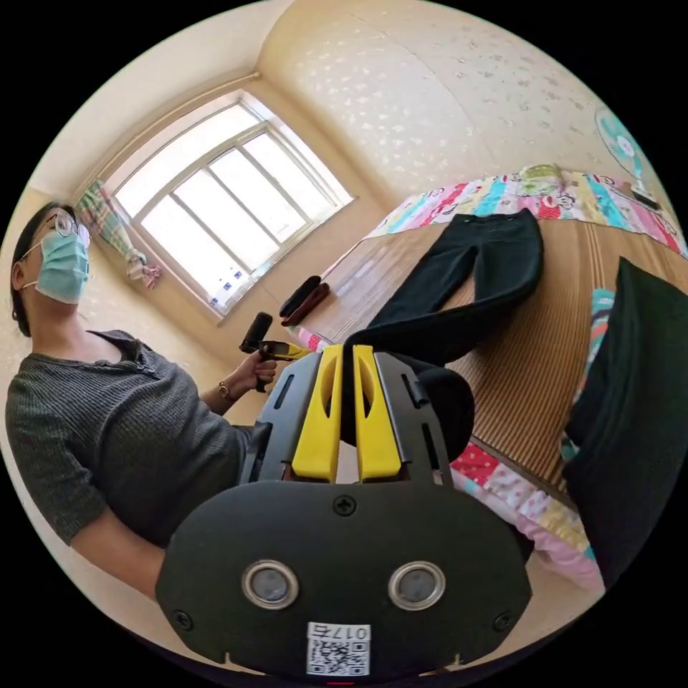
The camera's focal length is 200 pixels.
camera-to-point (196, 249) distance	1.29 m.
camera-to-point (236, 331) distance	1.52 m.
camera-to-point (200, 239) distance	1.28 m.
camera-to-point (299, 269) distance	1.54 m.
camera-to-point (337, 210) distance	1.51 m.
